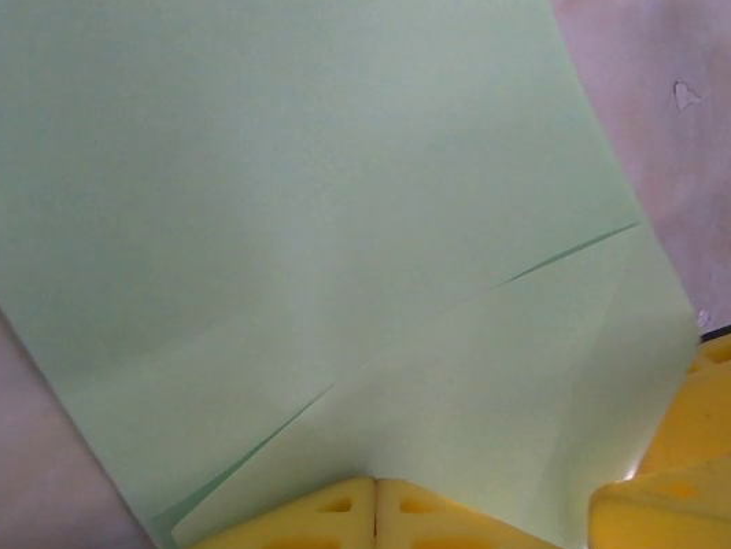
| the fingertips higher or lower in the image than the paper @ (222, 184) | lower |
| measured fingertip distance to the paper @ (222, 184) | 59 millimetres |
